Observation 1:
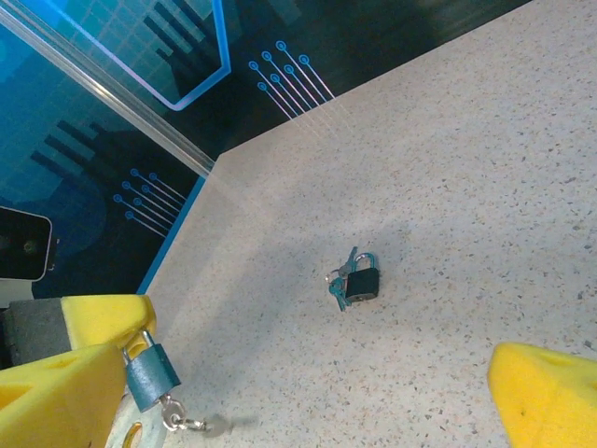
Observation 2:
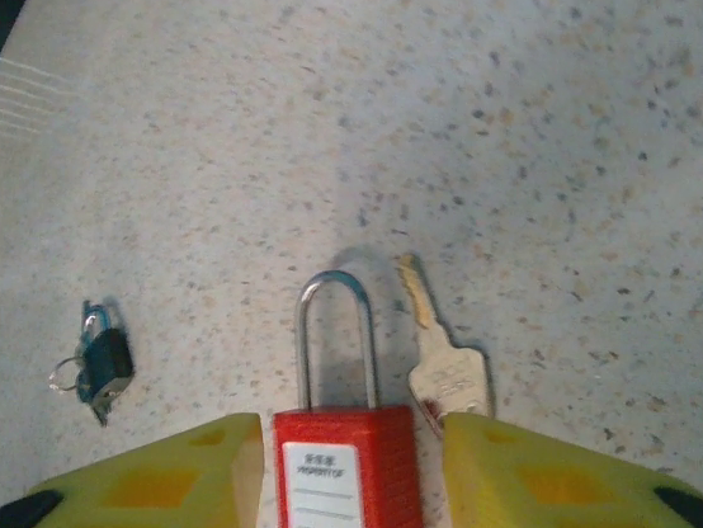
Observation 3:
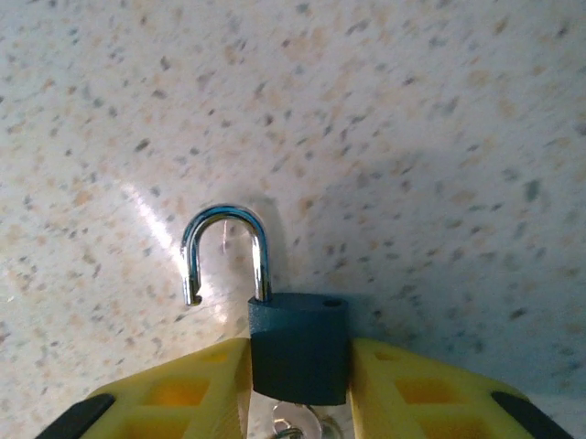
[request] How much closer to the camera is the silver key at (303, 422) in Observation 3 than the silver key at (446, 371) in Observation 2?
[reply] 3.8 centimetres
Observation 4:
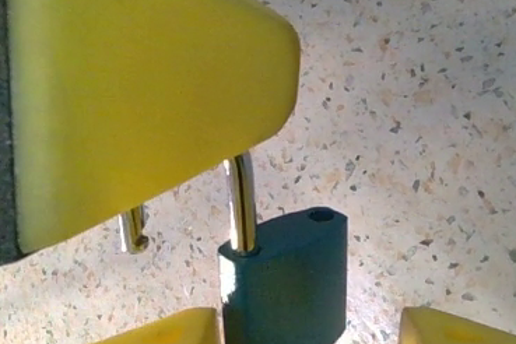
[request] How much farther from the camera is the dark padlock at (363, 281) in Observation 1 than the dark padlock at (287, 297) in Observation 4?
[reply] 26.4 centimetres
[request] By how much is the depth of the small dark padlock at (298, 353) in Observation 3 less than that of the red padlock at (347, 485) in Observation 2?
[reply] 4.6 centimetres
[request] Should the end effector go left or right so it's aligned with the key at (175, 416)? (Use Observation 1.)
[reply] left
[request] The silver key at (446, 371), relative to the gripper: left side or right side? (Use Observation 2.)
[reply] right
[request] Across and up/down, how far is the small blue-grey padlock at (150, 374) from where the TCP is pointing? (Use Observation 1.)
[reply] 7.7 centimetres left, then 7.5 centimetres down
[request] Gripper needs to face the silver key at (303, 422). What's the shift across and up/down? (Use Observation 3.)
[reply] 0.1 centimetres right, then 1.9 centimetres down
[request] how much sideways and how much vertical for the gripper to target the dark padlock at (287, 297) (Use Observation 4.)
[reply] 0.4 centimetres left, then 1.2 centimetres up
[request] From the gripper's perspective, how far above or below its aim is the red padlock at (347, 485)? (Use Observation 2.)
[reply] 3.8 centimetres down
